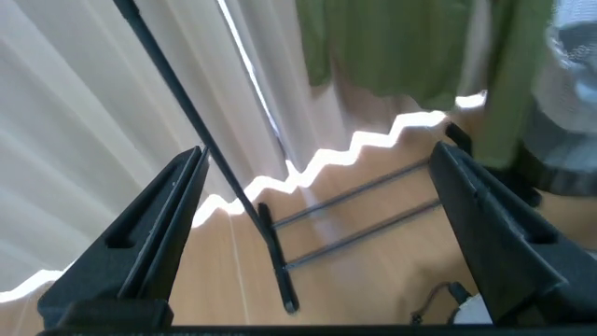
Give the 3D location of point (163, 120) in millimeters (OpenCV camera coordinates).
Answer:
(-381, -135, 890)

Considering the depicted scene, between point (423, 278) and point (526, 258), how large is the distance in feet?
2.69

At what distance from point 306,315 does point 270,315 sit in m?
0.11

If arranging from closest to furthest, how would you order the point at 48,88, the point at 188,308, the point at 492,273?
the point at 492,273 → the point at 48,88 → the point at 188,308

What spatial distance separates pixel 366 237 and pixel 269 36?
641 millimetres

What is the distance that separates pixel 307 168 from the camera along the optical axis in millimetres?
1152

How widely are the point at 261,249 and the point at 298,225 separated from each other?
5.83 inches

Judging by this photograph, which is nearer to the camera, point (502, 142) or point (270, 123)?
point (502, 142)

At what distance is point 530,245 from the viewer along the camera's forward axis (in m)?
0.10

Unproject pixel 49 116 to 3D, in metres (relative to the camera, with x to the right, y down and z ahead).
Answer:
(-0.646, -0.135, 0.802)

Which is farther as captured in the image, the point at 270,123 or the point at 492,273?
the point at 270,123

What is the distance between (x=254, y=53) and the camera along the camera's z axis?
0.81 m

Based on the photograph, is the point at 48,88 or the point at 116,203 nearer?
the point at 48,88

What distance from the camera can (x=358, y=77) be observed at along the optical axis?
2.335 ft

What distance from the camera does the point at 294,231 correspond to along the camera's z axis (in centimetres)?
102.0

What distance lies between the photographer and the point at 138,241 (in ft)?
0.32

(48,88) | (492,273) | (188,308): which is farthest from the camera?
(188,308)

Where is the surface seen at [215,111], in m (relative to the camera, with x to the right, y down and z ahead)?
(-0.238, -0.169, 0.928)

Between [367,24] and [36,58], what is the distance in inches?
29.43

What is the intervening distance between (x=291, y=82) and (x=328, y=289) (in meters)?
0.61

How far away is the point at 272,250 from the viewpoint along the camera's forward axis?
3.102 feet

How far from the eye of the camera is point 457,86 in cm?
60.2

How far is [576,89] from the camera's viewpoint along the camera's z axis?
1.717 ft
